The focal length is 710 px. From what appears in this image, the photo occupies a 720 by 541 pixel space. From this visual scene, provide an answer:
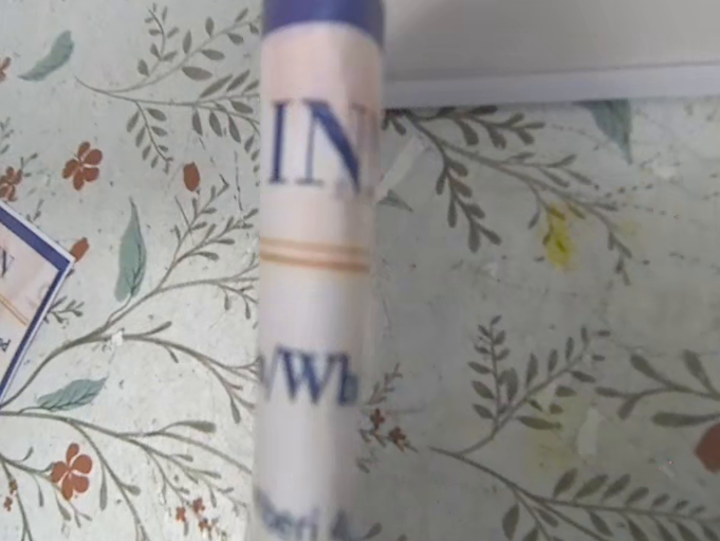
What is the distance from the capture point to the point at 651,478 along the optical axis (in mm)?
168

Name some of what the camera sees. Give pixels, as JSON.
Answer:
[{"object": "curled menu", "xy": [316, 274]}]

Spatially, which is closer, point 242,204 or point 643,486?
point 643,486

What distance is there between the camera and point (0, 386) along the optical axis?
0.239 m

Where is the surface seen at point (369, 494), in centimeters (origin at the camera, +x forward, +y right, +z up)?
(18.9, 0.1, -5.2)

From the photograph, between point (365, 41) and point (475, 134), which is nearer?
point (365, 41)

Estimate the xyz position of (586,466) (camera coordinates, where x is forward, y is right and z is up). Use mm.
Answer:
(173, 50, -40)

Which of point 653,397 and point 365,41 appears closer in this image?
point 365,41

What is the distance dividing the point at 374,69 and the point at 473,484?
0.424 ft

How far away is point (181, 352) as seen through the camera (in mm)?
217

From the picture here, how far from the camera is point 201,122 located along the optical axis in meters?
0.230

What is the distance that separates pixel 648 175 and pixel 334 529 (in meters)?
0.135

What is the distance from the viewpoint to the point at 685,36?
173mm

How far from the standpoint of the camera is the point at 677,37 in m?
0.174

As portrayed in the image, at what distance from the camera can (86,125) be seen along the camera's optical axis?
0.248m

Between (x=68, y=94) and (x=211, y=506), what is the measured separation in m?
0.149

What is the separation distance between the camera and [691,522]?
164 mm
